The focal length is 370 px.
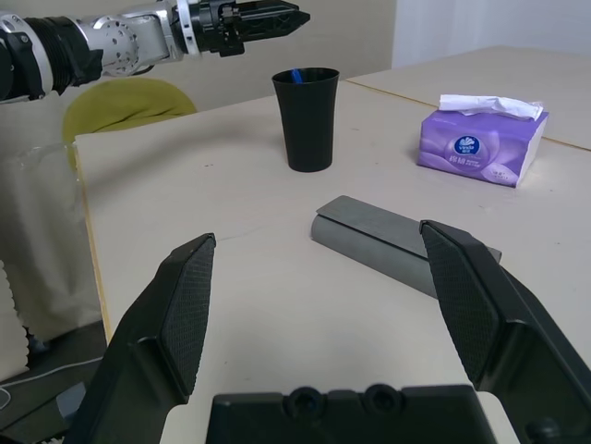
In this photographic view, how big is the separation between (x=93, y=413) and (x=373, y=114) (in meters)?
0.628

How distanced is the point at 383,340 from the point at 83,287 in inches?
46.37

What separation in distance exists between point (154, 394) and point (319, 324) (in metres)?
0.189

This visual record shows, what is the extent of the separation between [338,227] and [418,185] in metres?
0.149

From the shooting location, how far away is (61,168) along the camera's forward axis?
3.261ft

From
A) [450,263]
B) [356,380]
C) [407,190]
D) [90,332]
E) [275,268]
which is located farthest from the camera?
[90,332]

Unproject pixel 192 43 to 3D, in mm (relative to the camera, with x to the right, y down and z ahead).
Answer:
(-111, -201, 407)

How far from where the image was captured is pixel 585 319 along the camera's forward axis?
251 mm

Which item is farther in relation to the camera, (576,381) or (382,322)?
(382,322)

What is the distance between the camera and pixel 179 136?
60.2 centimetres

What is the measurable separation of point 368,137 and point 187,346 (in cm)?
49.4

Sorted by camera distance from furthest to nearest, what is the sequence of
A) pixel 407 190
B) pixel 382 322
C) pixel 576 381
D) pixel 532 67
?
pixel 532 67, pixel 407 190, pixel 382 322, pixel 576 381

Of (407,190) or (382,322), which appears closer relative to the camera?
(382,322)

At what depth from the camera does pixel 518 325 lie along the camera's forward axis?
76 millimetres

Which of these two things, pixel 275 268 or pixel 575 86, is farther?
pixel 575 86

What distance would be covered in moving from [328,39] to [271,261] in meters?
1.198

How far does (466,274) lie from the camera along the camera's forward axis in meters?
0.094

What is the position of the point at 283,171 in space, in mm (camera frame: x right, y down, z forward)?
(-9, -65, 466)

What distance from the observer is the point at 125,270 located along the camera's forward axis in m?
0.328

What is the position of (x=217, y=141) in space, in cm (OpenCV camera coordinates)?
(-11.6, -12.9, 57.4)

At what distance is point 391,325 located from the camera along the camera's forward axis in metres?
0.259

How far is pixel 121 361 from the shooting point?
75 millimetres

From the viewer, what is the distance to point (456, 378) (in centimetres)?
22.3
